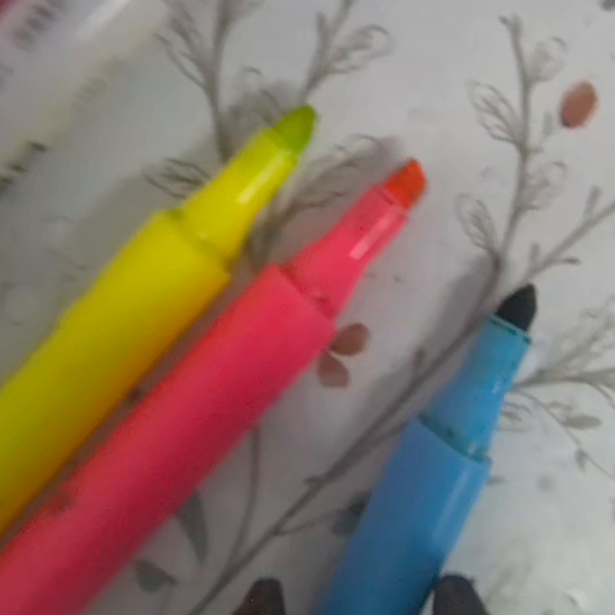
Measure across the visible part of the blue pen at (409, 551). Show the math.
Physical span: about 1.3 cm
Edges: (358, 525), (441, 567)
Span in pixels = sqrt((441 - 358)^2 + (567 - 525)^2) = 93 px
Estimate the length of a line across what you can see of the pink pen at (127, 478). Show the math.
Physical span: about 1.4 cm
Edges: (97, 451), (169, 517)
Span in pixels = sqrt((169 - 97)^2 + (517 - 451)^2) = 98 px
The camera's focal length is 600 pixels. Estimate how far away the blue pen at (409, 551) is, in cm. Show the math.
Depth = focal length * physical span / span in pixels = 600 * 1.3 / 93 = 8.4 cm
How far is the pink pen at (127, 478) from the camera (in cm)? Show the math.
Depth = focal length * physical span / span in pixels = 600 * 1.4 / 98 = 8.6 cm
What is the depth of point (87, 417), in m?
0.091
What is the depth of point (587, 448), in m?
0.106
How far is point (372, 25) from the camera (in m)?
0.102
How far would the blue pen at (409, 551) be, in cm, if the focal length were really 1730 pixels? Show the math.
Depth = focal length * physical span / span in pixels = 1730 * 1.3 / 93 = 24.2 cm
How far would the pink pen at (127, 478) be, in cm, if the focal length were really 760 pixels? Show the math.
Depth = focal length * physical span / span in pixels = 760 * 1.4 / 98 = 10.9 cm
